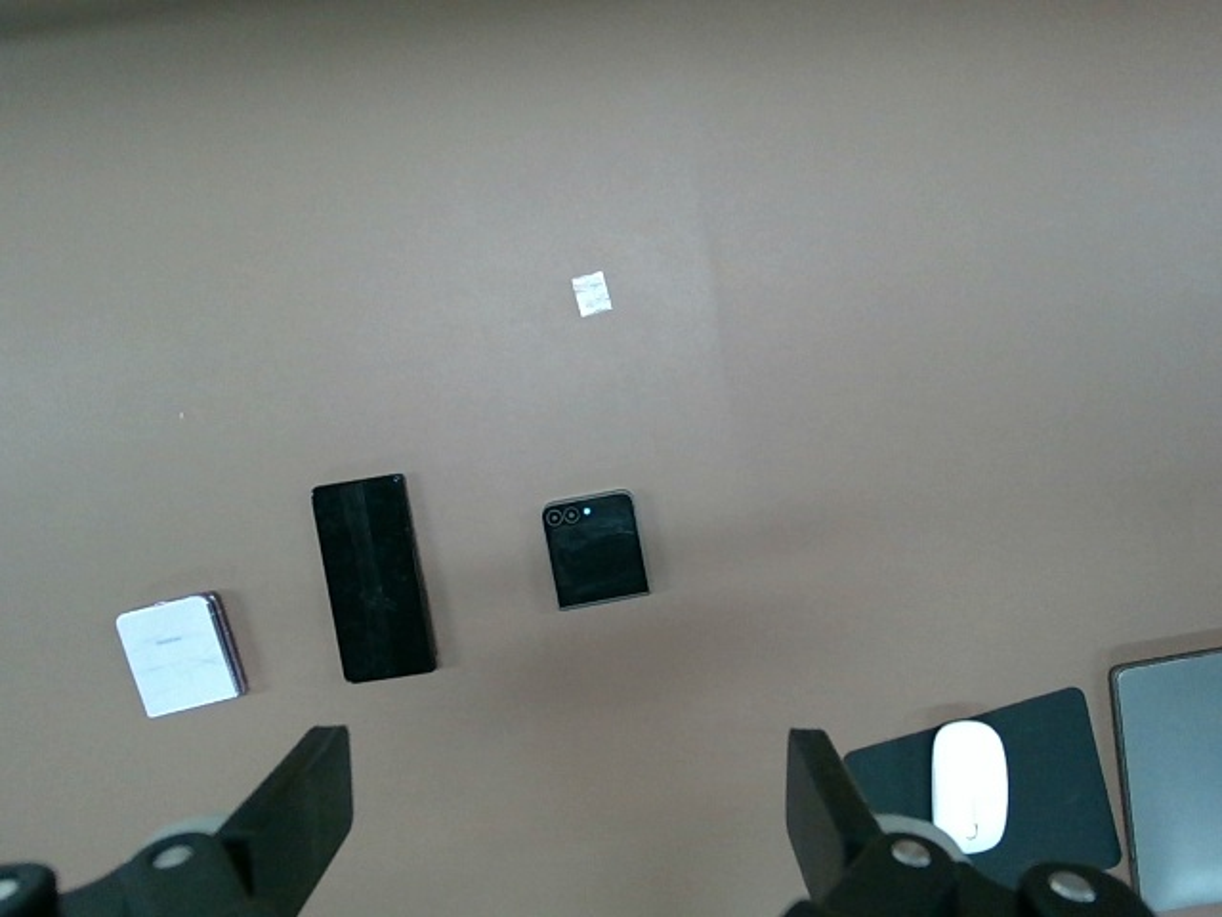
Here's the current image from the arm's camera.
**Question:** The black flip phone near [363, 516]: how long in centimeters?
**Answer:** 15.6 centimeters

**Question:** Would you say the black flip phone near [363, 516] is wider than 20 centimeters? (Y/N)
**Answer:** N

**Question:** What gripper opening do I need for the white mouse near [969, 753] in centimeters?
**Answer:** 5.9 centimeters

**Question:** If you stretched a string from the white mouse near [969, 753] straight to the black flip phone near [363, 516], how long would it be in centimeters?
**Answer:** 51.5 centimeters

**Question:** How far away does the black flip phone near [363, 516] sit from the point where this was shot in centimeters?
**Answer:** 56.9 centimeters

